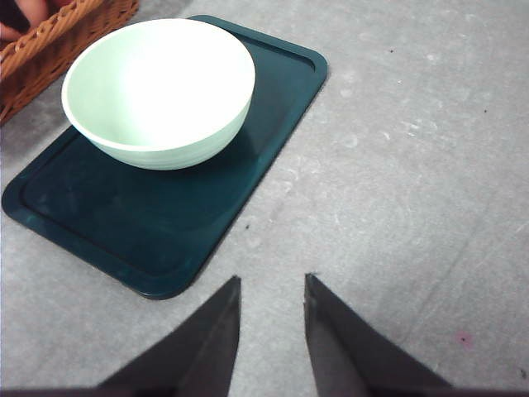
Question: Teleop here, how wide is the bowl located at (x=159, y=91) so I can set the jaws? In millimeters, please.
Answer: 126 mm wide.

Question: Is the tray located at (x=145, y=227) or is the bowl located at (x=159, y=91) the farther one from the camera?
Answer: The more distant is the bowl.

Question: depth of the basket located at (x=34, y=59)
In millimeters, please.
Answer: That's 309 mm.

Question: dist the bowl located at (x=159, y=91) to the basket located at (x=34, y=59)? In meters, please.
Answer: The distance is about 0.104 m.

